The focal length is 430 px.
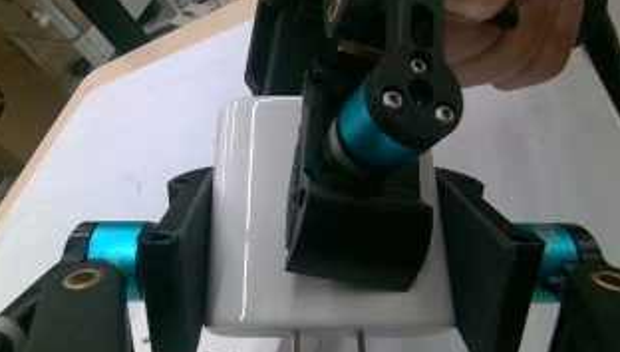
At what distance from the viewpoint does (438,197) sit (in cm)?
9.3

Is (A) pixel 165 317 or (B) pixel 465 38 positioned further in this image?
(B) pixel 465 38

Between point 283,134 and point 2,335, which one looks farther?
point 283,134

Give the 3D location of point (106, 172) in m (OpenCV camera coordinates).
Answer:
(-0.186, -0.004, 0.383)

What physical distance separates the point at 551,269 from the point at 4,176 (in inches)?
115.28

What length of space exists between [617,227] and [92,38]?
2438 millimetres

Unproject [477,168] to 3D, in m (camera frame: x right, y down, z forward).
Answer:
(0.081, -0.004, 0.215)

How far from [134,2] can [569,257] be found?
234.8 centimetres

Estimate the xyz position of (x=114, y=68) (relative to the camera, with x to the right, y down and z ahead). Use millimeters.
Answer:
(-263, -144, 568)

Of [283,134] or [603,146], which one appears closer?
[283,134]

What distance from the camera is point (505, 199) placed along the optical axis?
0.198m

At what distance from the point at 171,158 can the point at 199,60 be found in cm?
14.6

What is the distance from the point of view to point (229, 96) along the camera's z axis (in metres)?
0.370

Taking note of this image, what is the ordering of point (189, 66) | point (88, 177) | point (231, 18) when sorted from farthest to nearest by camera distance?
point (231, 18) > point (189, 66) > point (88, 177)

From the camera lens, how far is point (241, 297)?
8.2cm

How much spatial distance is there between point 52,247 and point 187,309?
1.082 ft

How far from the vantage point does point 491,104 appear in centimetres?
23.7

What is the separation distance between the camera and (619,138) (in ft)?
0.639

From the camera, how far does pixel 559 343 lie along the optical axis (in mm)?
72

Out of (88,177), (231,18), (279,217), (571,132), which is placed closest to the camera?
(279,217)

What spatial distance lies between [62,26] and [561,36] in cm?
252.0

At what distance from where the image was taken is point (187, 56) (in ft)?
1.543

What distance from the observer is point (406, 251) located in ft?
0.241
